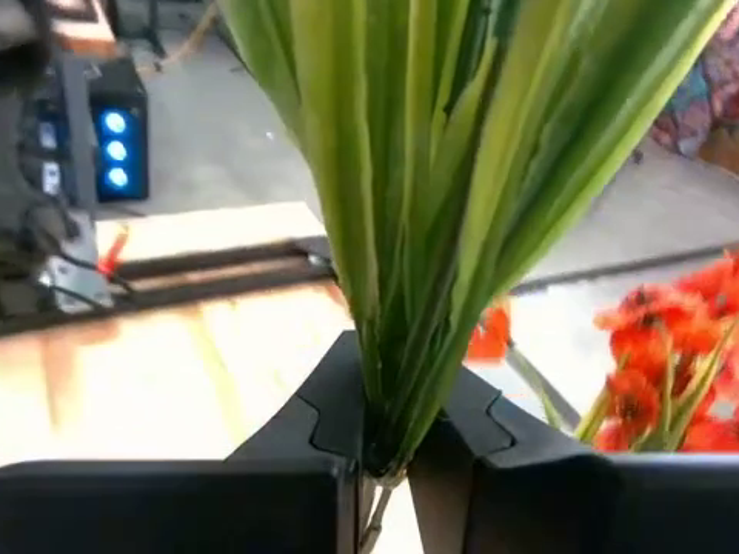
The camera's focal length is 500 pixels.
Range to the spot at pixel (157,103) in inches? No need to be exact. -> 118 in
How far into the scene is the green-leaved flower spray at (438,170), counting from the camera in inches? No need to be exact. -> 3 in
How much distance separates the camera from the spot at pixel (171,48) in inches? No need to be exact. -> 142 in
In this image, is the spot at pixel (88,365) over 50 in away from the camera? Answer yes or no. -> no
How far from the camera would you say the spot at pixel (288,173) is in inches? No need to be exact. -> 106 in
